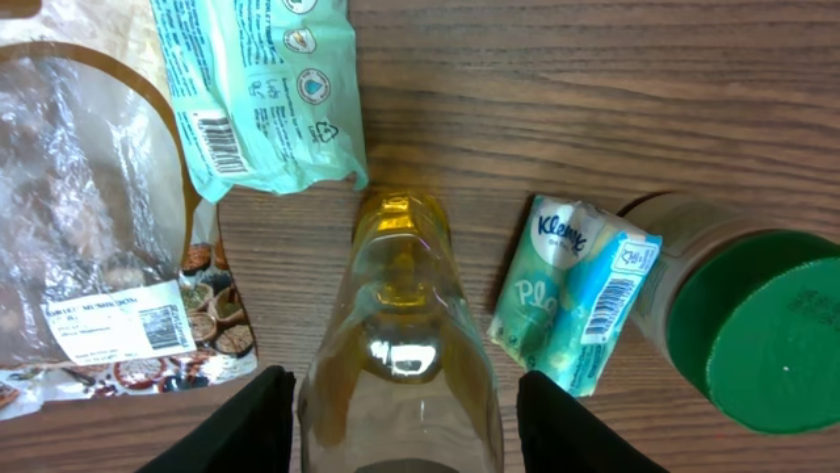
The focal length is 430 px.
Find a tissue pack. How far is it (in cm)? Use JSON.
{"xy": [575, 296], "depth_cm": 16.6}
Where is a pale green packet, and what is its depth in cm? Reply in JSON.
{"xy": [256, 97], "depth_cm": 15.9}
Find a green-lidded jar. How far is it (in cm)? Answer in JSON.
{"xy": [760, 327], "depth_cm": 13.0}
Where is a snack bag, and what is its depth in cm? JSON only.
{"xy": [91, 225], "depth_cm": 16.6}
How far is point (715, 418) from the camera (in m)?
0.248
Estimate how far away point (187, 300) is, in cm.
19.0
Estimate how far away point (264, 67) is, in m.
0.155
